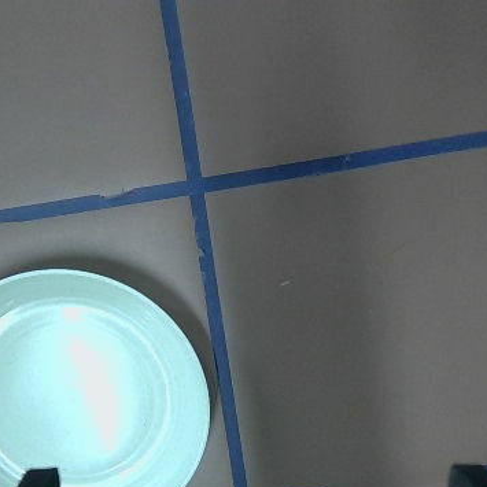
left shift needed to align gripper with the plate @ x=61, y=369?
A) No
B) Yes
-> B
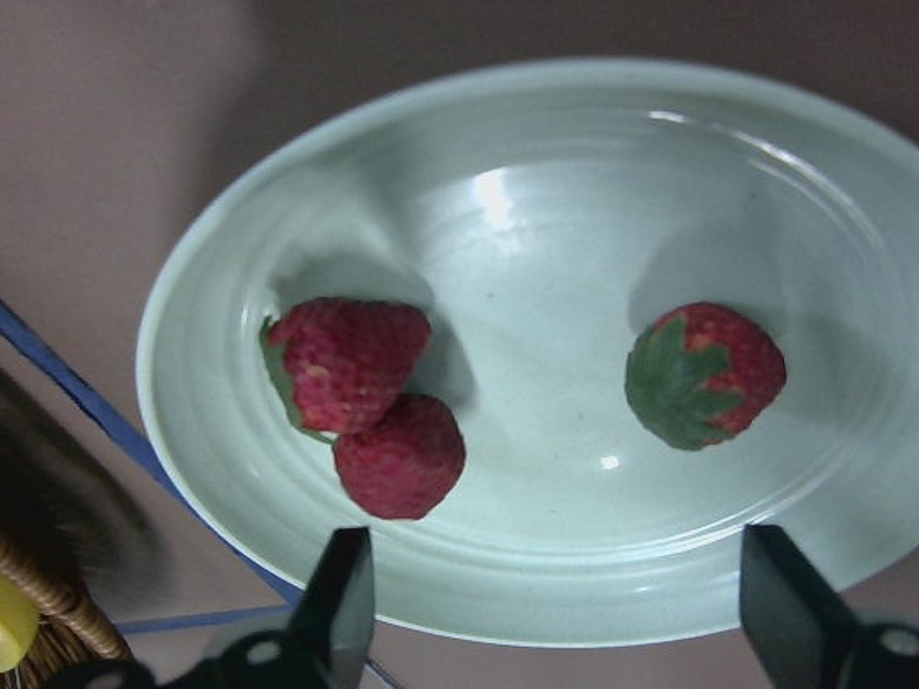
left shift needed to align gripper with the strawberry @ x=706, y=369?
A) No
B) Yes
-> A
